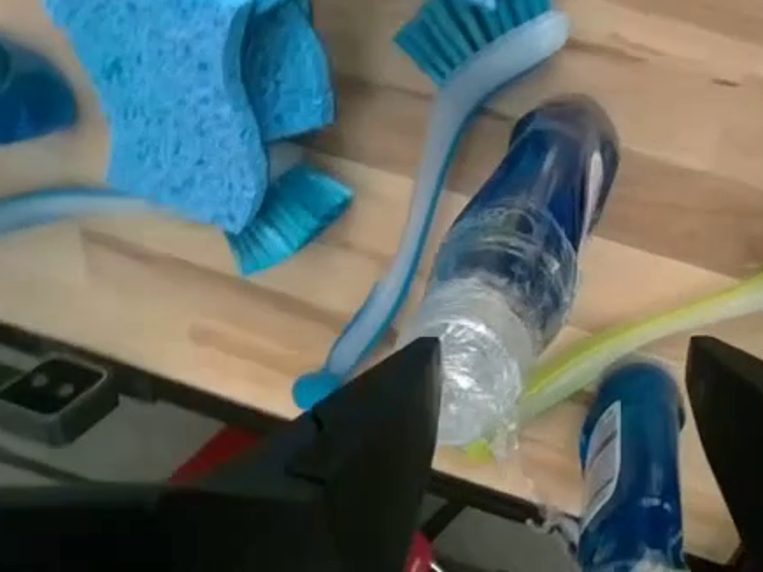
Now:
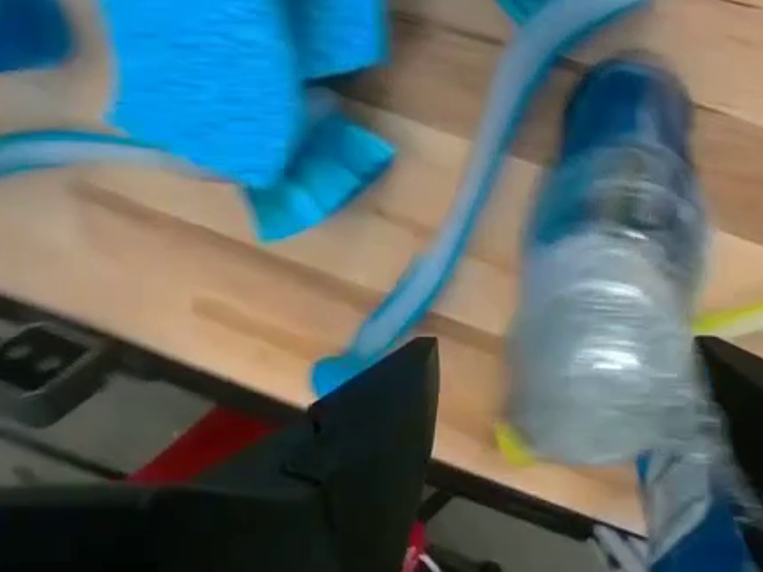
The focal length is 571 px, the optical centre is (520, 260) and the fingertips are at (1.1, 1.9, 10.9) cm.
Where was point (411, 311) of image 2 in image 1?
[376, 328]
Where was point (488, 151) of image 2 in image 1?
[428, 190]
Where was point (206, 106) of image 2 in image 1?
[184, 165]
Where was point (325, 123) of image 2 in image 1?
[289, 174]
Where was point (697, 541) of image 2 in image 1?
[618, 516]
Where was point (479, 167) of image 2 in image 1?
[422, 203]
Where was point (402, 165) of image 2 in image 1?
[360, 204]
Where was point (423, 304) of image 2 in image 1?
[386, 321]
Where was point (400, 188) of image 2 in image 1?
[360, 223]
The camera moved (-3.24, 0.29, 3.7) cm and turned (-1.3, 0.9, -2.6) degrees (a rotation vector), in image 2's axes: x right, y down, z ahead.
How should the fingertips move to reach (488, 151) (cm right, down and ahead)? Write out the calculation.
Match in image 1: (428, 190)
Lens distortion: small
Corrected for the turn = (428, 190) rotated by (1.3, -0.9, 2.6) degrees = (422, 172)
Parallax in x = 422 - 488 = -66 px
Pixels from centre = 422 - 520 = -98 px
Depth = (focal length * move right - pixels from centre * move ahead) / parallax = (571 * (-3.24) - (-98) * 3.7) / (-66) = (-1850.04 - (-362.6)) / (-66) = -1487.44 / (-66) = 22.5 cm
Right of the camera = (x - centre x) * depth / focal length = (488 - 520) * 22.5 / 571 = -1.3 cm
Down from the camera = (y - centre y) * depth / focal length = (151 - 260) * 22.5 / 571 = -4.3 cm
From the fingertips = (right, down, depth) - fingertips = (-1.3, -4.3, 22.5) - (1.1, 1.9, 10.9) = (-2.4, -6.2, 11.6) cm
Between the fingers? no
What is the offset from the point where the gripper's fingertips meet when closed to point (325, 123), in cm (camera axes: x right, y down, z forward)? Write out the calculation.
Match in image 1: (289, 174)
Lens distortion: small
Corrected for the turn = (289, 174) rotated by (1.3, -0.9, 2.6) degrees = (282, 149)
Parallax in x = 282 - 325 = -43 px
Pixels from centre = 282 - 520 = -238 px
Depth = (focal length * move right - pixels from centre * move ahead) / parallax = (571 * (-3.24) - (-238) * 3.7) / (-43) = (-1850.04 - (-880.6)) / (-43) = -969.44 / (-43) = 22.5 cm
Right of the camera = (x - centre x) * depth / focal length = (325 - 520) * 22.5 / 571 = -7.7 cm
Down from the camera = (y - centre y) * depth / focal length = (123 - 260) * 22.5 / 571 = -5.4 cm
From the fingertips = (right, down, depth) - fingertips = (-7.7, -5.4, 22.5) - (1.1, 1.9, 10.9) = (-8.8, -7.3, 11.6) cm
Between the fingers? no
